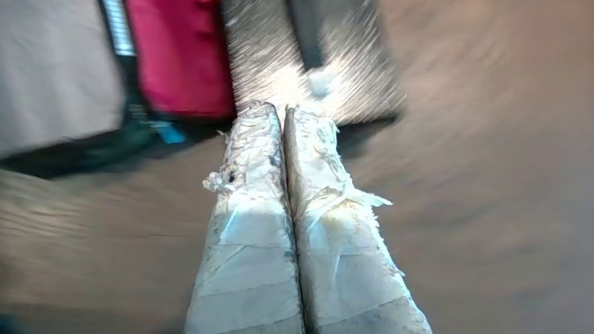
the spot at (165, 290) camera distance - 0.59 m.
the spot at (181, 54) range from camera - 0.52 m.
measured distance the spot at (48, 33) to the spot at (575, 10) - 0.71 m.
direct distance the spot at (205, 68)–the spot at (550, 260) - 0.49 m.
